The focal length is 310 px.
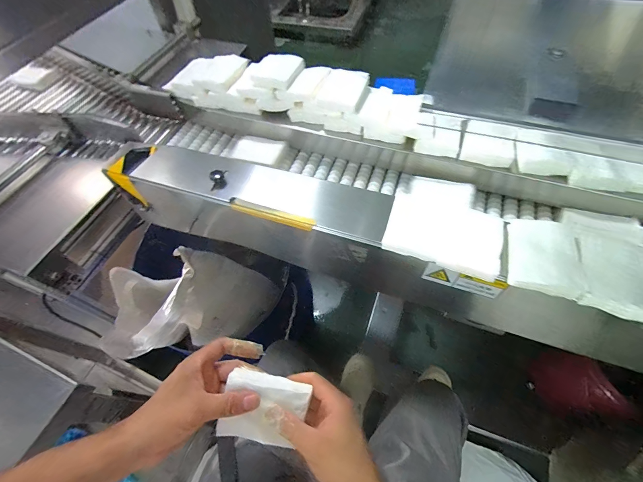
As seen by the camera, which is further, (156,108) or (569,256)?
(156,108)

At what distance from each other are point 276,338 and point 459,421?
585 mm

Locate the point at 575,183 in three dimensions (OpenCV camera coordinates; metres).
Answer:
(0.392, -0.090, 0.474)

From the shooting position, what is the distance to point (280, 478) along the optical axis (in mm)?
484

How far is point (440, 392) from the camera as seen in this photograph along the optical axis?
1.865 ft

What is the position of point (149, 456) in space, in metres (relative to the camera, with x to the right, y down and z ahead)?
(-0.173, 0.217, 0.307)

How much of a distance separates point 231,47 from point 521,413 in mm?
1413

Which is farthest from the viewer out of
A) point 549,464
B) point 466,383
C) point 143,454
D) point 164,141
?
point 466,383

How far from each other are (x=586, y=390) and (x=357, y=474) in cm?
94.3

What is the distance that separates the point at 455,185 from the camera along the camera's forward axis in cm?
53.5

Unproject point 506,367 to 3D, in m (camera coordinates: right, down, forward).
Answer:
(0.647, 0.441, 1.072)

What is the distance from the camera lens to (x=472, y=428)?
1.077 meters

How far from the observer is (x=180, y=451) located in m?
0.798

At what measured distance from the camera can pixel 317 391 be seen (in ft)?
1.214

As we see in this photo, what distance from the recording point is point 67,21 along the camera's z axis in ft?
2.347

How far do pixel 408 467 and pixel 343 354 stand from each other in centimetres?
95.8

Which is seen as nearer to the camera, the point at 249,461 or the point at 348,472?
the point at 348,472

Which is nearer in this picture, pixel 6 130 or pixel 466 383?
pixel 6 130

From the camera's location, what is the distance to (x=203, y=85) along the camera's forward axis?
23.81 inches

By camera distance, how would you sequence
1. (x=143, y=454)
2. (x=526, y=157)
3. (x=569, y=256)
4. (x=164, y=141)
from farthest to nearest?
(x=164, y=141), (x=526, y=157), (x=569, y=256), (x=143, y=454)

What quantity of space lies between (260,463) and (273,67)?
0.696 meters

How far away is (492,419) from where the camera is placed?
3.450 ft

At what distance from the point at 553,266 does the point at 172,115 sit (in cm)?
81.0
